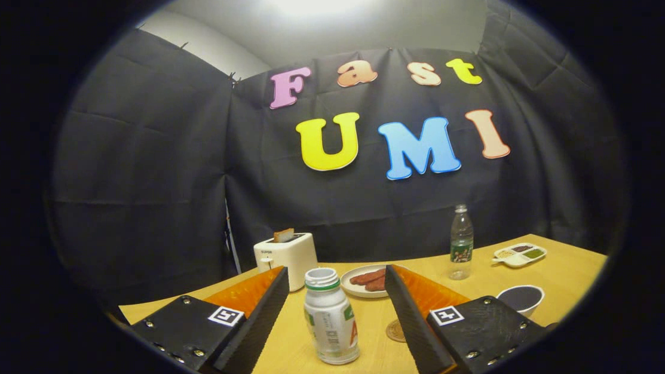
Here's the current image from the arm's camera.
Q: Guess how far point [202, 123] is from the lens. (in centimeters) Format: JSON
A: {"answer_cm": 83.9}
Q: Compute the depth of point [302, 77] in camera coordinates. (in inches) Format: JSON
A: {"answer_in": 36.6}
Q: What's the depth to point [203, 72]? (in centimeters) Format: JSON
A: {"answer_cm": 79.2}
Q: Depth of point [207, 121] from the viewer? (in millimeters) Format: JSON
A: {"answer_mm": 869}
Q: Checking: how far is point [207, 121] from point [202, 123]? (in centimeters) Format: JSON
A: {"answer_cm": 3.8}
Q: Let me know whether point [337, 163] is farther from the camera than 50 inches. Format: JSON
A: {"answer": false}
